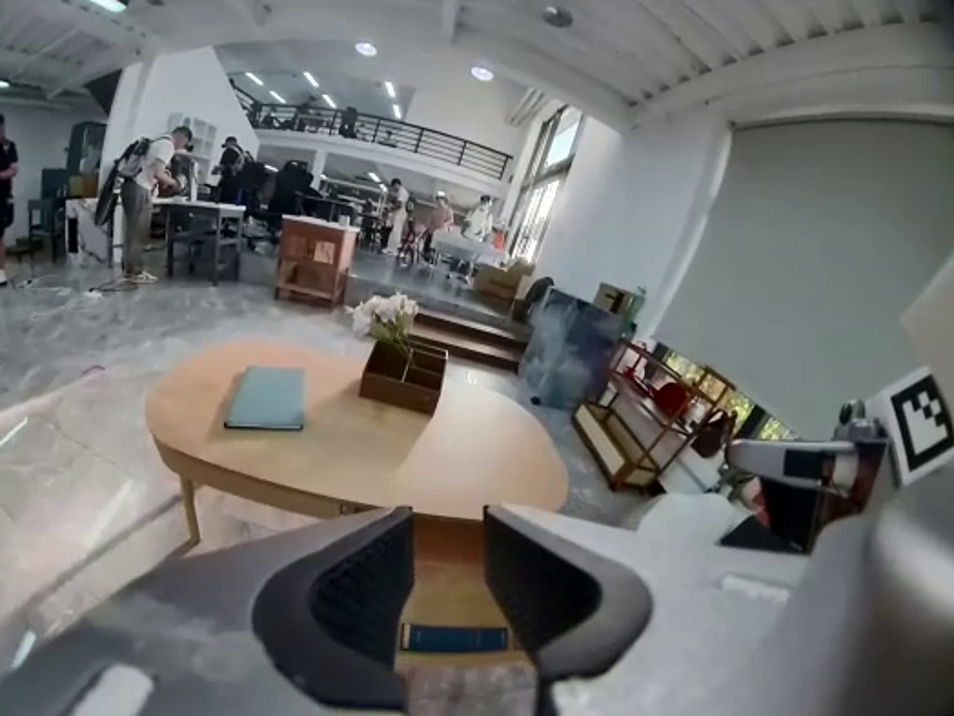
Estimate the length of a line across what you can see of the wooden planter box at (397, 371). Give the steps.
Physical size ≈ 19.0 cm
Edges: (367, 363), (441, 383)
Apparent size = sqrt((441 - 367)^2 + (383 - 363)^2) = 77 px
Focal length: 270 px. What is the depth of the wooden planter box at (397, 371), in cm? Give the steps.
Distance from the camera = focal length * physical size / apparent size = 270 * 19.0 / 77 = 66.6 cm
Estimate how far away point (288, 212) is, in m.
2.694
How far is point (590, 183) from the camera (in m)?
2.442
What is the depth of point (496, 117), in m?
3.902
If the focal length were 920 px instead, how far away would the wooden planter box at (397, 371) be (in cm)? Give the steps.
Distance from the camera = focal length * physical size / apparent size = 920 * 19.0 / 77 = 227.0 cm
